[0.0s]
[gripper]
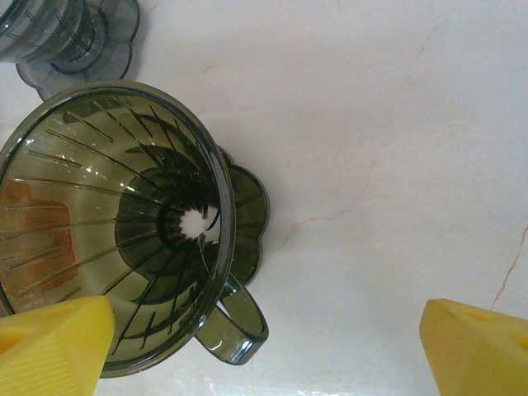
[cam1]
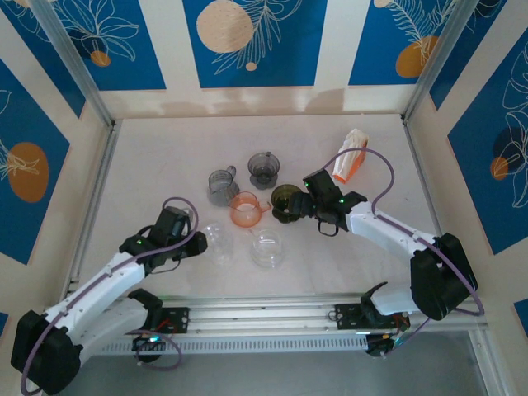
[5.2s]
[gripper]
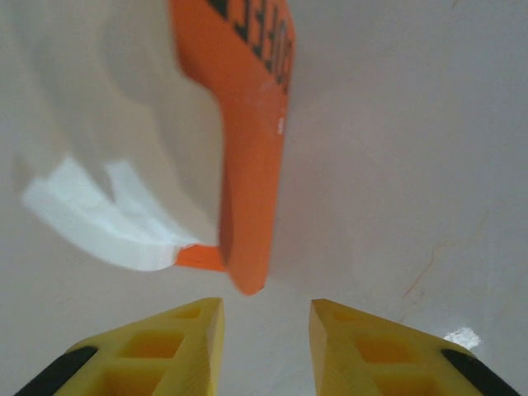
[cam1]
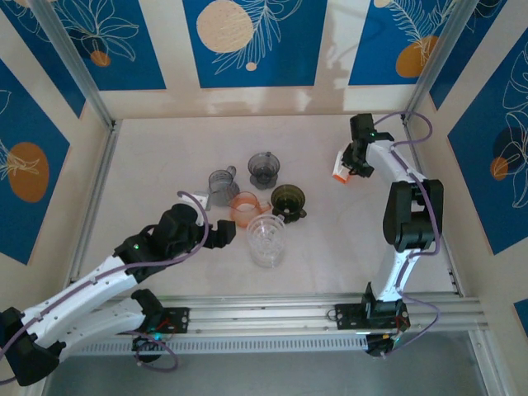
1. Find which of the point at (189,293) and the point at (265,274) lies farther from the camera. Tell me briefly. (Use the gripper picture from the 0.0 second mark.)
The point at (265,274) sits farther back.
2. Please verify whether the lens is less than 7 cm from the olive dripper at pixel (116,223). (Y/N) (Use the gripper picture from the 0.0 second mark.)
N
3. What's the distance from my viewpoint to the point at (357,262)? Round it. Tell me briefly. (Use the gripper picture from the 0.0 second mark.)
About 17 cm from the camera.
